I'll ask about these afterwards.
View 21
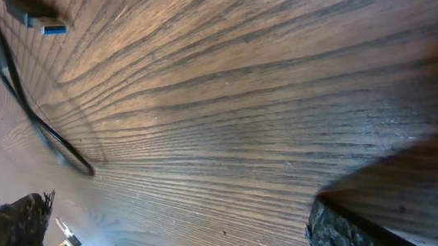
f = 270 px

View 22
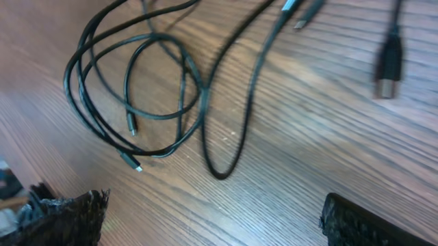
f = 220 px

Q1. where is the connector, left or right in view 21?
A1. Left.

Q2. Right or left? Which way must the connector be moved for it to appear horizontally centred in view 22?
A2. Right.

